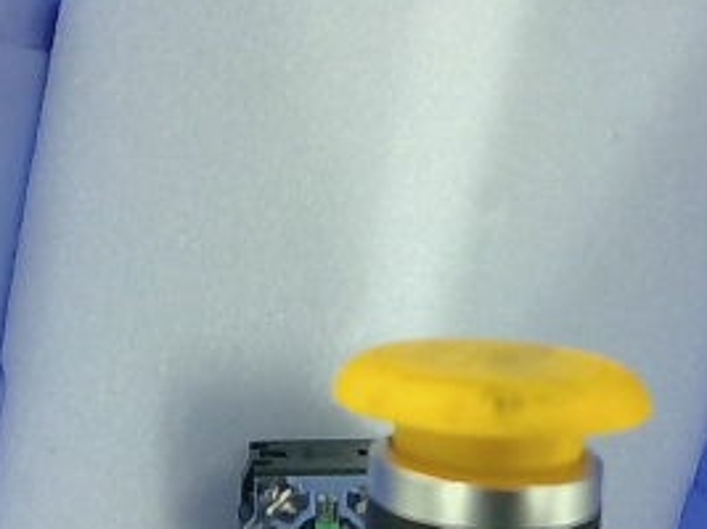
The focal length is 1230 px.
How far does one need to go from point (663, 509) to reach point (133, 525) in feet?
0.435

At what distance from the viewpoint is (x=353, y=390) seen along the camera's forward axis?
0.533ft

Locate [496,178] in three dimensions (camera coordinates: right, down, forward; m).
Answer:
(0.034, -0.020, 0.294)

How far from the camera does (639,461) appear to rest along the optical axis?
0.308 m

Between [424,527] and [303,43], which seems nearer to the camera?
[424,527]

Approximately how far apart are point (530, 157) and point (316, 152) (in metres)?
0.051

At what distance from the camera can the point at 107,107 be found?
11.02 inches

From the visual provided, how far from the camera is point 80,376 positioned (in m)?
0.288

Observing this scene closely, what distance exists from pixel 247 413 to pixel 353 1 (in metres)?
0.100

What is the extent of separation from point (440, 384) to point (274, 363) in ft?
0.470

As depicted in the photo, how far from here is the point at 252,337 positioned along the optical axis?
29.2 centimetres

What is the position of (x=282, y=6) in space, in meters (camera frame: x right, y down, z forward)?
(-0.016, -0.058, 0.282)

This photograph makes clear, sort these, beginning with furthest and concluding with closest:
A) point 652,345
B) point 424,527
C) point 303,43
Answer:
1. point 652,345
2. point 303,43
3. point 424,527

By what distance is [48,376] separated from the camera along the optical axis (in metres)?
0.286

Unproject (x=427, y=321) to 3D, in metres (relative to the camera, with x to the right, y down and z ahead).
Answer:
(0.018, 0.014, 0.297)

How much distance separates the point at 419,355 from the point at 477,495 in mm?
25

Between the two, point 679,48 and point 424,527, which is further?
point 679,48

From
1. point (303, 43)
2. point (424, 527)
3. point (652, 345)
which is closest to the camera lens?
point (424, 527)

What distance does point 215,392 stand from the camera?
293 mm

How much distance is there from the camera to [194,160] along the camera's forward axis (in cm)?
28.4

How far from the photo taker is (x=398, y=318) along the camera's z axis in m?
0.296
